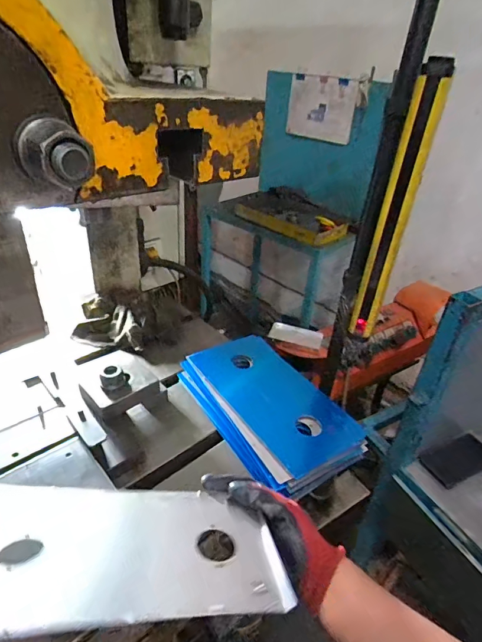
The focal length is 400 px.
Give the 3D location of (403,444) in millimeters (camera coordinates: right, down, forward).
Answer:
(346, 263, 839)

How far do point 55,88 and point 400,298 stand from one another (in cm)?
114.1

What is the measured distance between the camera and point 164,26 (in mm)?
450

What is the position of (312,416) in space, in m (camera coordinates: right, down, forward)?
(0.111, 0.148, 0.613)

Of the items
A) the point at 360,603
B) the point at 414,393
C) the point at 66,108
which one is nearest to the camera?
the point at 66,108

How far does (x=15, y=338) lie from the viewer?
46.3cm

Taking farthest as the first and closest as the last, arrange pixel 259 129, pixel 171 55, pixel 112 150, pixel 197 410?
pixel 197 410 > pixel 171 55 > pixel 259 129 > pixel 112 150

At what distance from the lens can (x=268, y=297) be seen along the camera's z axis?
238.8 cm

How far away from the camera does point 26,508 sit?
40.2cm

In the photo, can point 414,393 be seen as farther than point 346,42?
No

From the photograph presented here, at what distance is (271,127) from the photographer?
1701 millimetres

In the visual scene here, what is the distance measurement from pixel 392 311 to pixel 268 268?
1.140 m

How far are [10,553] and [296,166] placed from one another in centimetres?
171.5

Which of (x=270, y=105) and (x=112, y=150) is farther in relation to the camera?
(x=270, y=105)

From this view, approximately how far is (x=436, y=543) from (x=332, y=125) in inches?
55.15

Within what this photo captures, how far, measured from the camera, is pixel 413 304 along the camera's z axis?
3.855ft

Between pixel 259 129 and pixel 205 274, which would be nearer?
pixel 259 129

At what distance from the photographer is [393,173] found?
1.613ft

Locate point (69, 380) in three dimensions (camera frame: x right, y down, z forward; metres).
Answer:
(-0.268, 0.094, 0.617)

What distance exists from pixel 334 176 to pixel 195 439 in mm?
1374

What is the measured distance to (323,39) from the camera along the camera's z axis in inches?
54.49

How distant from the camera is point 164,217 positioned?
1.195 m

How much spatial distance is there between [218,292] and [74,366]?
81.28 inches
